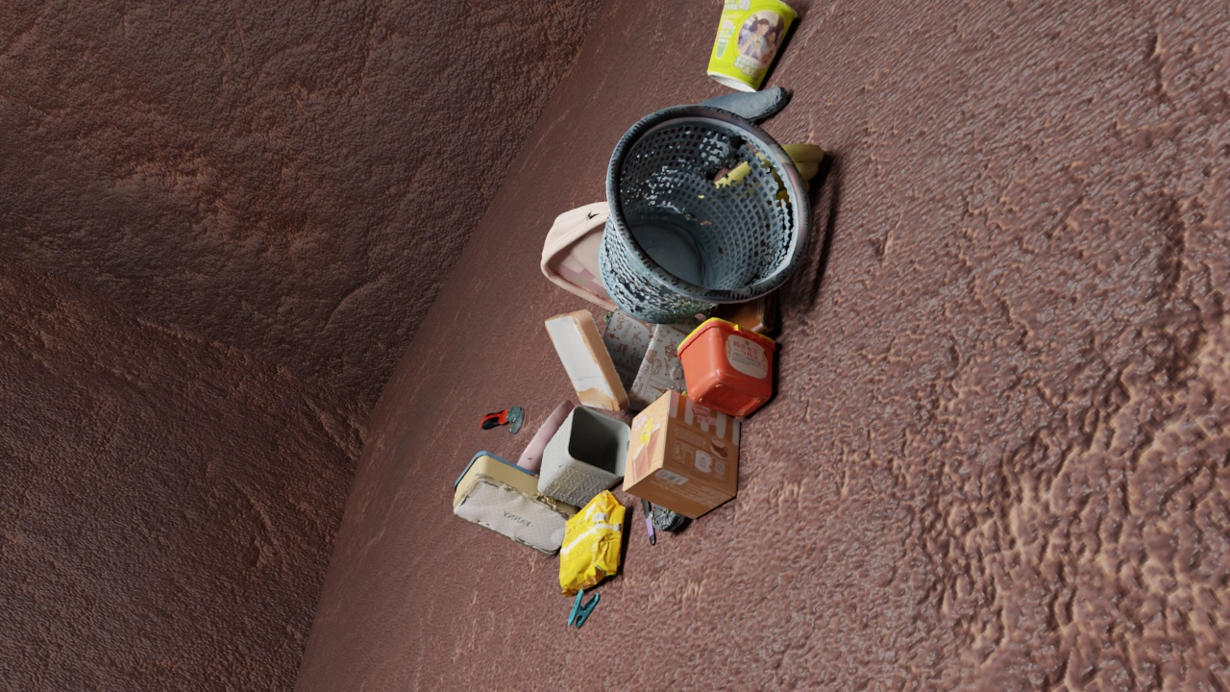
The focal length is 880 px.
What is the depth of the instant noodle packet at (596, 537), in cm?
111.1
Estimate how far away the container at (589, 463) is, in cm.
120.4
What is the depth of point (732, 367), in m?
0.893
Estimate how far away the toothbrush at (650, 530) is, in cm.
108.8
